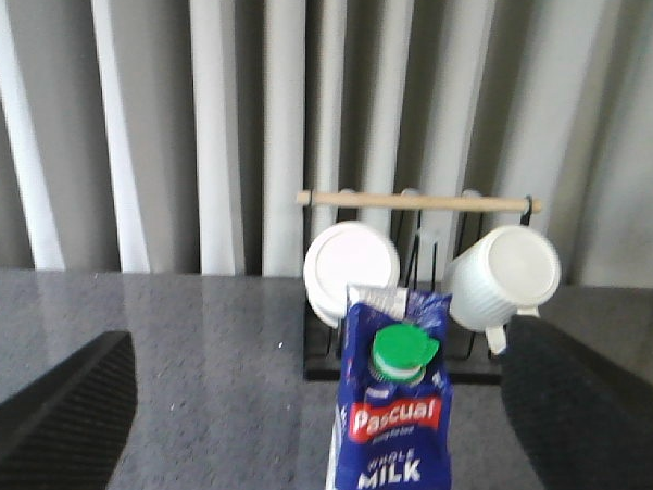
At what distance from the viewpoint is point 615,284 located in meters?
0.75

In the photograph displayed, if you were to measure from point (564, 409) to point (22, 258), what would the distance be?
0.82 m

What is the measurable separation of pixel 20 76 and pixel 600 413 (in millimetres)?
688

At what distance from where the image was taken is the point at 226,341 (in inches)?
23.51

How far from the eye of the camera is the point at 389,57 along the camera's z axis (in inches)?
22.52

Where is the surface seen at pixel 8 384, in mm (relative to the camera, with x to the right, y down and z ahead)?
(-308, 134, 531)

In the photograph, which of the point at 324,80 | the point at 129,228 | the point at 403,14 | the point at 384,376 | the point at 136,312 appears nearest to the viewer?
the point at 384,376

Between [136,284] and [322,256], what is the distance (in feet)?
1.07

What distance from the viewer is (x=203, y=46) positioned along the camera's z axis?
59.2 cm

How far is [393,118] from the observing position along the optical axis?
60.3cm

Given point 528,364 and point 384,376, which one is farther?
point 384,376

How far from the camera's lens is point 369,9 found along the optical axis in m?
0.57

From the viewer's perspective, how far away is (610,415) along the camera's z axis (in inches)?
2.90

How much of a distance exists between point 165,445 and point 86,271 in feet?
1.12

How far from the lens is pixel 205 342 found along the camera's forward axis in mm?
594

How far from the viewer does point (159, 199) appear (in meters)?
0.69

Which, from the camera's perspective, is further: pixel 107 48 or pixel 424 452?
pixel 107 48

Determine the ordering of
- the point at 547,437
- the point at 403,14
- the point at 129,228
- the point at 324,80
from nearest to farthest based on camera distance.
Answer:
the point at 547,437
the point at 403,14
the point at 324,80
the point at 129,228

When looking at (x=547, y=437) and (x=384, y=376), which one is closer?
(x=547, y=437)

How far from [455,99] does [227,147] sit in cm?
27.5

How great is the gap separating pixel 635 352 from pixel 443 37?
41.5 centimetres

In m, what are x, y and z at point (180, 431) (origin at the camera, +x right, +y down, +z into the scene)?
(-0.128, 0.165, 0.483)

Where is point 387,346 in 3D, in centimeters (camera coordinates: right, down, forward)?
(3.3, 5.5, 29.3)
